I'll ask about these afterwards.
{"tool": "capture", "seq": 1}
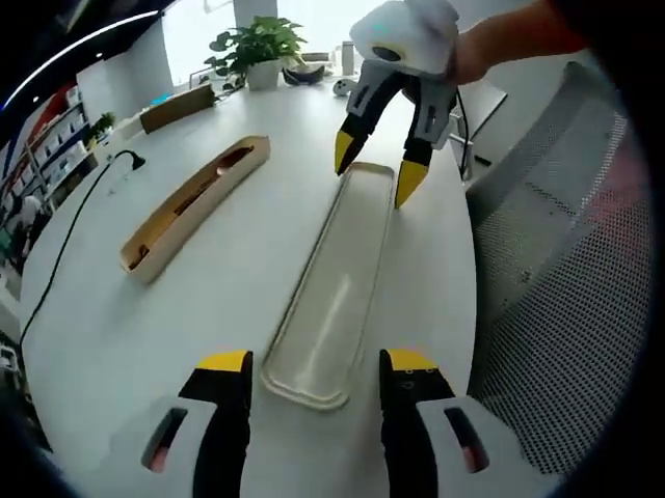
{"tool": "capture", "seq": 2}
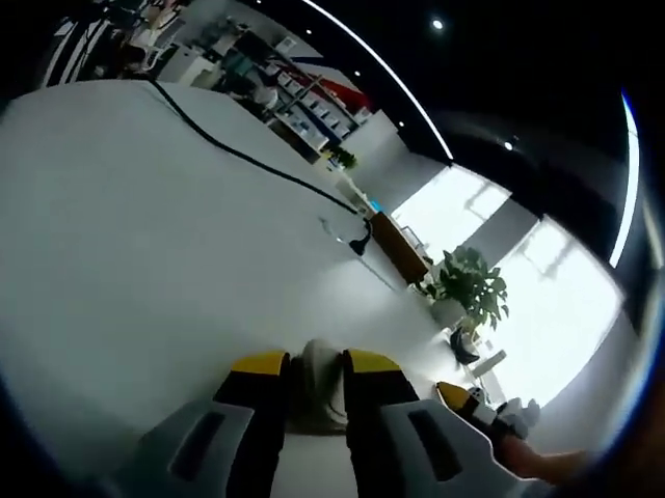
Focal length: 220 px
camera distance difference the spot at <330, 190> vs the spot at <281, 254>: 57.0 cm
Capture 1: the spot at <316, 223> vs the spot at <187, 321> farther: the spot at <316, 223>
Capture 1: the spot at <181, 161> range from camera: 30.4 cm
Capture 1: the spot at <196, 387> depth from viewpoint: 6.5 cm
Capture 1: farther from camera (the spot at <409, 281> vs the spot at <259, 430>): the spot at <409, 281>
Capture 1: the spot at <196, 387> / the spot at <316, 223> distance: 15.6 cm
